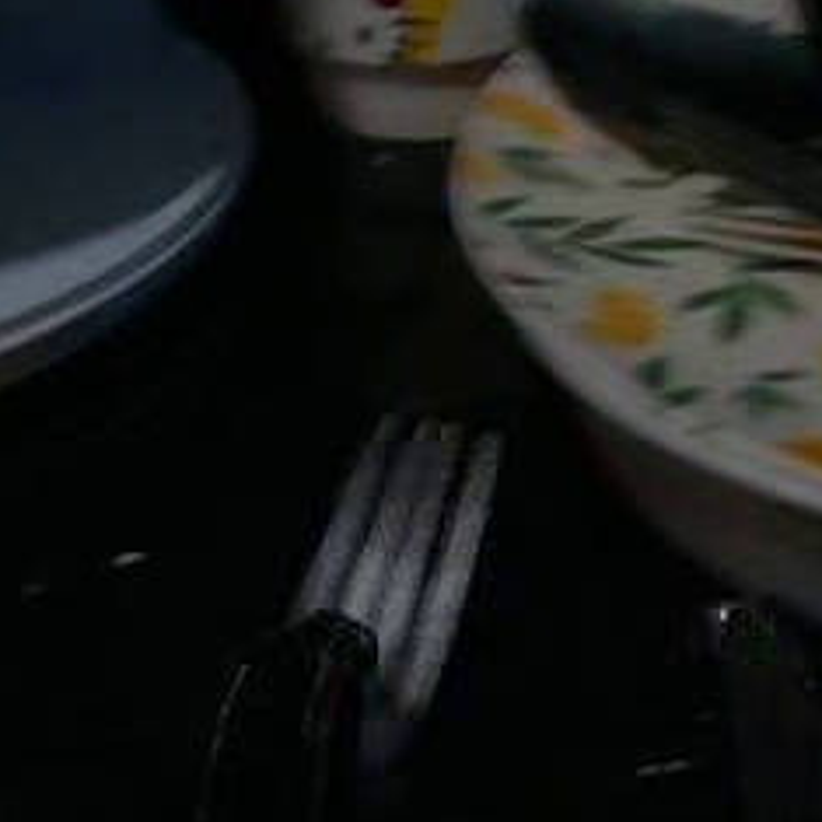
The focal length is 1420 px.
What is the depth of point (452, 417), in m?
0.269
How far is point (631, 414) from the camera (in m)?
0.178
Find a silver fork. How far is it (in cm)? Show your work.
Position in the image: (397, 557)
Endpoints: (314, 556), (462, 610)
Span in pixels = sqrt((462 - 314)**2 + (610 - 556)**2) = 158 px
True span ~ 2.6 cm
Depth = focal length * true span / span in pixels = 1420 * 2.6 / 158 = 23.4 cm
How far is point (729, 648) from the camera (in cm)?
10.9
